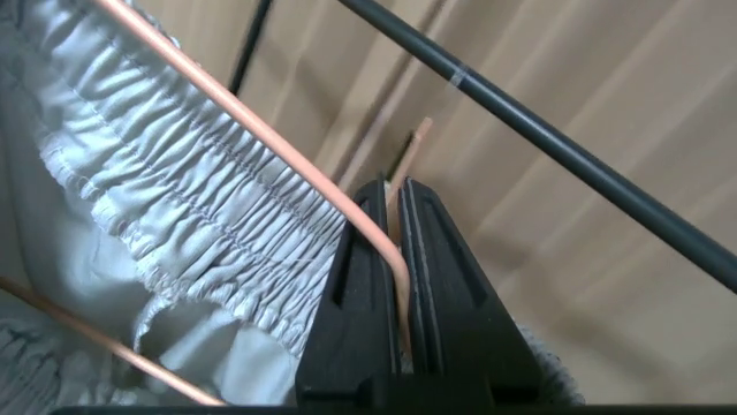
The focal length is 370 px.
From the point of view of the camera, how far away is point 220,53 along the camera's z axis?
72.1 cm

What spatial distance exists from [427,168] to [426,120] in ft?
0.260

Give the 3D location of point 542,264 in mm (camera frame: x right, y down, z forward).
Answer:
(260, 85, 546)

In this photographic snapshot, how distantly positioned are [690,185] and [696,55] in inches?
5.47

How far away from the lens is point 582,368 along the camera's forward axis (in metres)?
0.571

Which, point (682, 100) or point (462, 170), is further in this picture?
point (462, 170)

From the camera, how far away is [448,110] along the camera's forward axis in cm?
53.6

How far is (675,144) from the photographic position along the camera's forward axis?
41.7 cm

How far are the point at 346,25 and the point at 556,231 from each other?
42.7 centimetres

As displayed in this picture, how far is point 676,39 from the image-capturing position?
389 millimetres

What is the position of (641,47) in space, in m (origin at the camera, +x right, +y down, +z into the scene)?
(0.301, -0.172, 0.405)

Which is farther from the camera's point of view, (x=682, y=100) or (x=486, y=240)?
(x=486, y=240)

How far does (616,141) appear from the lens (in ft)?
1.461

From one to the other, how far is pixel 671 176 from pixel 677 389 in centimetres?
30.5

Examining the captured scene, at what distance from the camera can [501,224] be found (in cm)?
55.7

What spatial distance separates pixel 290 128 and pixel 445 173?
1.019 ft

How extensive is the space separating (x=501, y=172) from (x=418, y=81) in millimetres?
176

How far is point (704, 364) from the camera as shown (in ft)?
1.580

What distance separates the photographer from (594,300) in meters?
0.526

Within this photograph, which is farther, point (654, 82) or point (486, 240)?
point (486, 240)

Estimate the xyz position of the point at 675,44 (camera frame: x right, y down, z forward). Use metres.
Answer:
(0.325, -0.169, 0.390)
